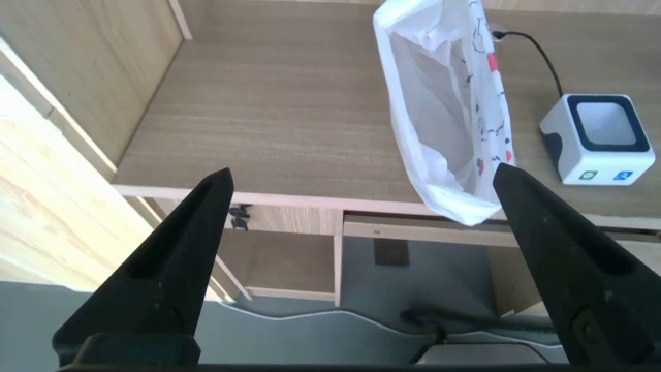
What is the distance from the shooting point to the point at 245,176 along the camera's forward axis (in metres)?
0.46

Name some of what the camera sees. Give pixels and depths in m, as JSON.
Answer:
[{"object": "bag", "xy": [449, 114], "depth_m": 0.511}]

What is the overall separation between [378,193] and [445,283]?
0.78 metres

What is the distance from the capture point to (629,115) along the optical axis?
1.473ft

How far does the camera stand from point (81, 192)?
508 mm

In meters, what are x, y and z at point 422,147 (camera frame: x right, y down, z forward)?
(0.112, -0.056, 0.416)

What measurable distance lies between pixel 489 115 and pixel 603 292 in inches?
15.27

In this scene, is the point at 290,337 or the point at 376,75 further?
the point at 290,337

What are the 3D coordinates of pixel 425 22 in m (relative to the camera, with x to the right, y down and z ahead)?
(0.150, -0.272, 0.540)

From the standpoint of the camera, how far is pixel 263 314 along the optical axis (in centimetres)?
105.9

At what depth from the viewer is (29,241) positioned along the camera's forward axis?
70.6cm

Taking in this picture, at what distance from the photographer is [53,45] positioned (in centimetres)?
36.5

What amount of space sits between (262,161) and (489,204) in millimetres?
294

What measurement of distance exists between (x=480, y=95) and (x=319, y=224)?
298 millimetres

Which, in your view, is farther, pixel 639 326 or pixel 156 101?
pixel 156 101

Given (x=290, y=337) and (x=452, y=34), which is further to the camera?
(x=290, y=337)

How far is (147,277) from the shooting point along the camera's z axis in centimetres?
8.2

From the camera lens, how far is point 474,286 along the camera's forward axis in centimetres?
110.1
